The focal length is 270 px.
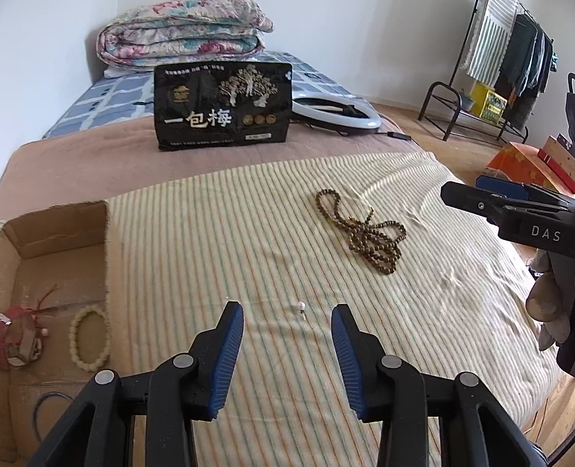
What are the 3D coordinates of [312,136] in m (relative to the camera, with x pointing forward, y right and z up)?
(0.517, 0.050, 0.196)

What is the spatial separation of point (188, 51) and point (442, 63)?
202.8 centimetres

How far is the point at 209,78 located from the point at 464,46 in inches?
76.69

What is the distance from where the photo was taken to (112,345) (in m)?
0.144

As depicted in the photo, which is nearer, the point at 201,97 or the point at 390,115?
the point at 201,97

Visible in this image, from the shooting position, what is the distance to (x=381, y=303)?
0.271m

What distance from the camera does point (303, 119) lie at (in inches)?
20.96

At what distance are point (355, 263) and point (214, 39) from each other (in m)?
1.104

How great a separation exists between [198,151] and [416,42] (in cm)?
207.0

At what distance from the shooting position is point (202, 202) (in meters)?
0.337

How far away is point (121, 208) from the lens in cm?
30.7

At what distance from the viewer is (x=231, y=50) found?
941 mm

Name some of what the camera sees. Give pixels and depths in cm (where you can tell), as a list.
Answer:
- clothes rack [498,67]
- tiny white earring [300,307]: 25.5 cm
- cardboard box [61,224]: 22.0 cm
- cream bead bracelet [90,340]
- thin blue ring [44,412]
- red bracelet [5,345]

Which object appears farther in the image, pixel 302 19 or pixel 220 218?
pixel 302 19

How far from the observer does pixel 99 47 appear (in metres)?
0.668

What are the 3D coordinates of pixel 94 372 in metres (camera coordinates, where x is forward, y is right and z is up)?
(0.168, -0.170, -0.121)

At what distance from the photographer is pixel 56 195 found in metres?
0.307

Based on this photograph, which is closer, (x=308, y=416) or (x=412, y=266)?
(x=308, y=416)
